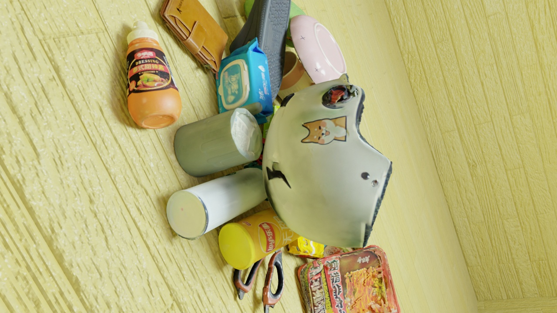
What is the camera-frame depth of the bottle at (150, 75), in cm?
52.7
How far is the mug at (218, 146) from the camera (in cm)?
59.9
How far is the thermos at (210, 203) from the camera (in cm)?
61.5
